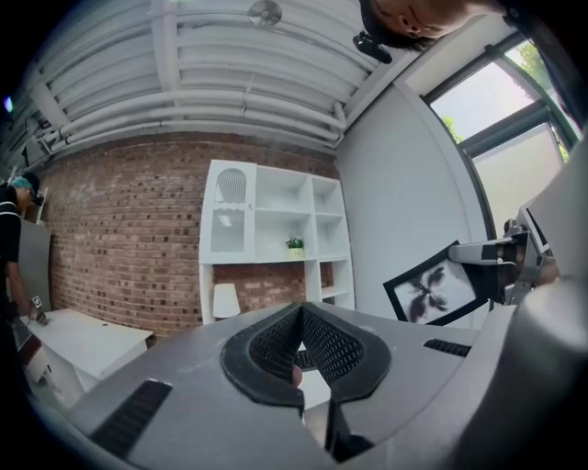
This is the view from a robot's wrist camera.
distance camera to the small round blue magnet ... can't see any small round blue magnet
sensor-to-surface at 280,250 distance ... 108.1 centimetres
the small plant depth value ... 102.3 centimetres
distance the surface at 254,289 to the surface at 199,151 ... 134.7 centimetres
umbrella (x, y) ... not in view
